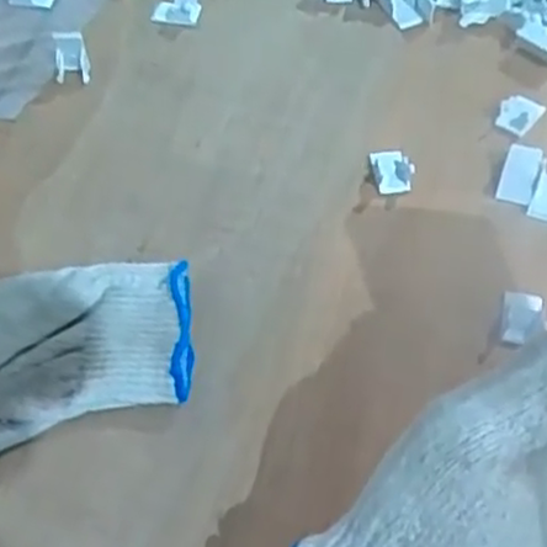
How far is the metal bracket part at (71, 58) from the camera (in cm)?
52.0
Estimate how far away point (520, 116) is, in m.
0.476
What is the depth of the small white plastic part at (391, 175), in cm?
46.5
